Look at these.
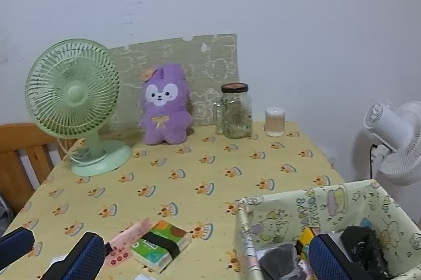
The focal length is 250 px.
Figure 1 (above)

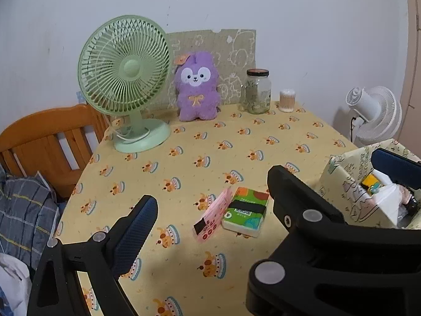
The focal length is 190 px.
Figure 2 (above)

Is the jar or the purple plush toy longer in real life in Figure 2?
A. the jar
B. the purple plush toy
B

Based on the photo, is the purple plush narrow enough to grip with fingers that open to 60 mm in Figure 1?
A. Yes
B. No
B

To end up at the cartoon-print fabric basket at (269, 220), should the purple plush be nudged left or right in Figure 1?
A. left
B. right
B

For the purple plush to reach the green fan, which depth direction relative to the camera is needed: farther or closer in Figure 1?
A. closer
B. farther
A

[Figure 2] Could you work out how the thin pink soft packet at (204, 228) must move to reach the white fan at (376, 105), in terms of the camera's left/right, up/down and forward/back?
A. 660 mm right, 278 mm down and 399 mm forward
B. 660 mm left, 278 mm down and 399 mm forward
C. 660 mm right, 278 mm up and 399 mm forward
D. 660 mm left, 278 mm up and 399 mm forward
C

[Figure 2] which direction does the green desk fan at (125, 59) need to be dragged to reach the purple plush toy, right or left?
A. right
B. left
A

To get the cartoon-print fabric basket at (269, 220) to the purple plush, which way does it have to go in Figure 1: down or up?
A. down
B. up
B

